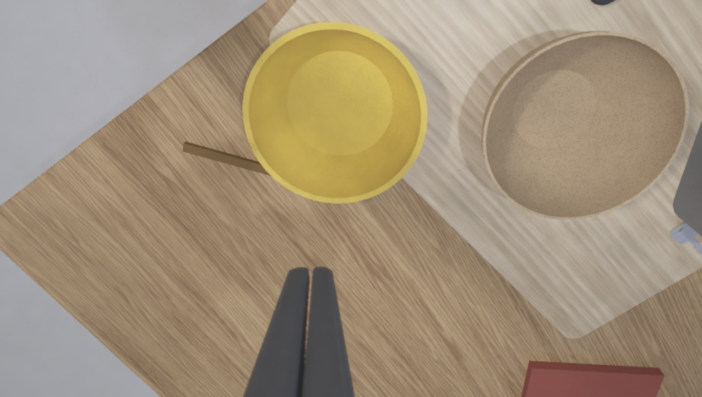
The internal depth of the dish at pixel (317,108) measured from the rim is 4.6 centimeters.
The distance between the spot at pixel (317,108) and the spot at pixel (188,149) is 13.2 centimeters.
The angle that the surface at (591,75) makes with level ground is 43 degrees.
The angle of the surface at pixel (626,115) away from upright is 39 degrees.
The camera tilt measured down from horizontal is 64 degrees.
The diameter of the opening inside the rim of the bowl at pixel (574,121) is 13.8 centimeters.
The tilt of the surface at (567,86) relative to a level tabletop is 0 degrees.
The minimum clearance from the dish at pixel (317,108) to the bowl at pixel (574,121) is 4.2 centimeters.
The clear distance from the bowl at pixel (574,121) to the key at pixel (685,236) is 11.9 centimeters.
